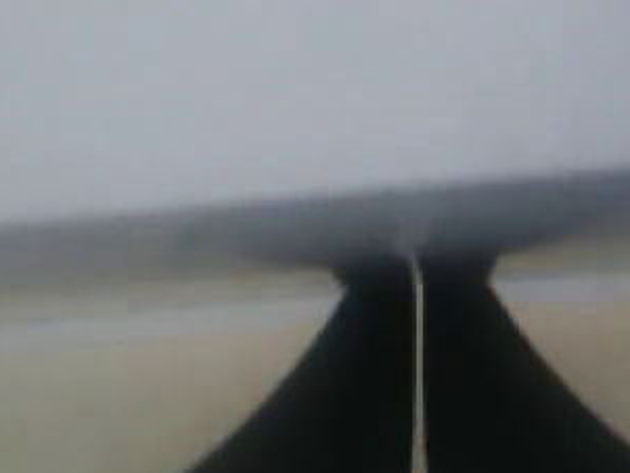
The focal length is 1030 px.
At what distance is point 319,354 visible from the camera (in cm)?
9.3

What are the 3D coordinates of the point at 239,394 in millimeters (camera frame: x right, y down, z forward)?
(-22, 47, 325)

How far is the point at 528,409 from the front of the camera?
0.082 meters

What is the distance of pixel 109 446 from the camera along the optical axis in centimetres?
33.3

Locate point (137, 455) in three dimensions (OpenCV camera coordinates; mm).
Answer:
(-53, 65, 331)

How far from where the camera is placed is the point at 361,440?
0.079 m

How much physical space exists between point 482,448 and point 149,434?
0.264 m

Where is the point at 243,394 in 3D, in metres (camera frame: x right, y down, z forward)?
(-0.021, 0.047, 0.325)

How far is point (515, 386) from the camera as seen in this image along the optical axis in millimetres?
86

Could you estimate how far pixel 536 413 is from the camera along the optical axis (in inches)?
3.21

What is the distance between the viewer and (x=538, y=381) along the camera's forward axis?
85mm

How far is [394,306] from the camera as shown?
0.106 meters

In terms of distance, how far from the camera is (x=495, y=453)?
7.6 centimetres
